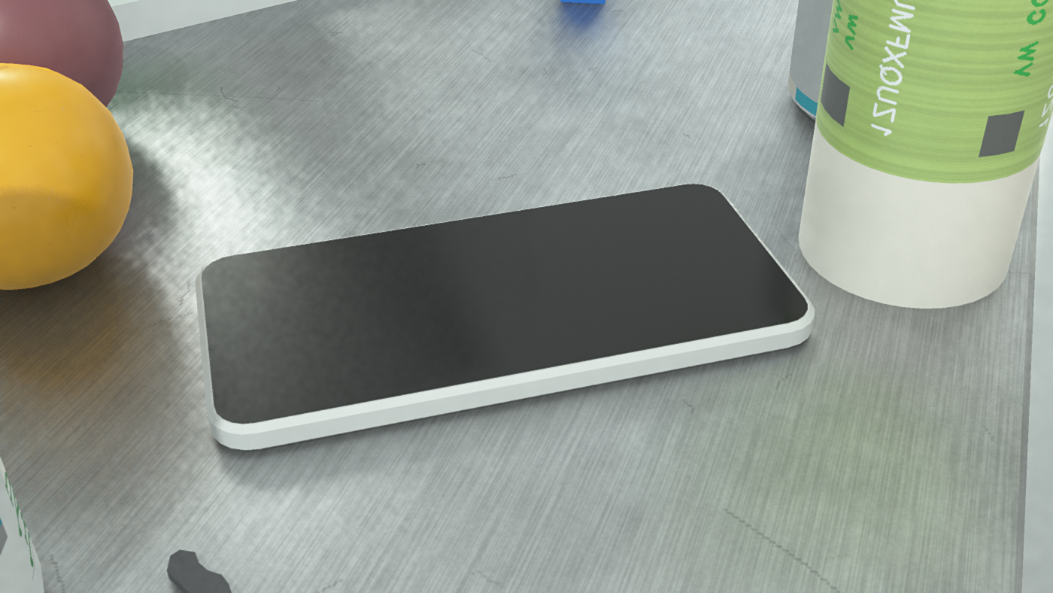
From the viewpoint of this photo, the phone at pixel column 484, row 312 is 315 millimeters away.
The segment joining the phone at pixel column 484, row 312 and the point at column 760, row 232 has a length of 96 millimeters.
The point at column 758, row 386 has a depth from the camera of 302 millimeters.
The point at column 640, row 320 lies at a distance from the point at column 24, row 559 of about 157 millimeters.
Measured from the camera, the point at column 24, row 559 is 232 millimeters away.
Between the point at column 320, row 418 and the point at column 525, row 280, the more distant from the lens is the point at column 525, row 280.
The camera depth at the point at column 219, row 298 is 321 millimeters.
Of the point at column 760, row 232 and the point at column 640, row 320, the camera is farther from the point at column 760, row 232.
